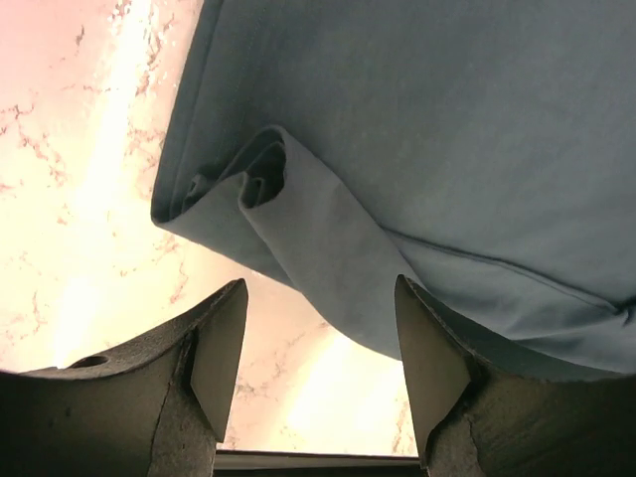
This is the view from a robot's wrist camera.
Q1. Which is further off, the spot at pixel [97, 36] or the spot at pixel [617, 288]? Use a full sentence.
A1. Comparing the spot at pixel [617, 288] and the spot at pixel [97, 36], the more distant object is the spot at pixel [617, 288].

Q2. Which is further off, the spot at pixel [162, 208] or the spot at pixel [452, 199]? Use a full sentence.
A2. Comparing the spot at pixel [452, 199] and the spot at pixel [162, 208], the more distant object is the spot at pixel [452, 199].

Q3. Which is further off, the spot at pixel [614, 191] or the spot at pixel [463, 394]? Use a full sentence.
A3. Comparing the spot at pixel [463, 394] and the spot at pixel [614, 191], the more distant object is the spot at pixel [614, 191].

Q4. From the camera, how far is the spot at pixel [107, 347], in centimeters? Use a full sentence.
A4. Along the camera's viewing axis, the spot at pixel [107, 347] is 23.1 centimetres out.

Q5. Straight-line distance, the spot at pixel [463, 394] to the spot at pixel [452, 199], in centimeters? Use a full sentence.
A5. A string stretched from the spot at pixel [463, 394] to the spot at pixel [452, 199] would measure 17.4 centimetres.

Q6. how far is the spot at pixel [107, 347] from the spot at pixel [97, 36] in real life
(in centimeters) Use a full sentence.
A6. Measured in 3D, the distance from the spot at pixel [97, 36] to the spot at pixel [107, 347] is 16.9 centimetres.

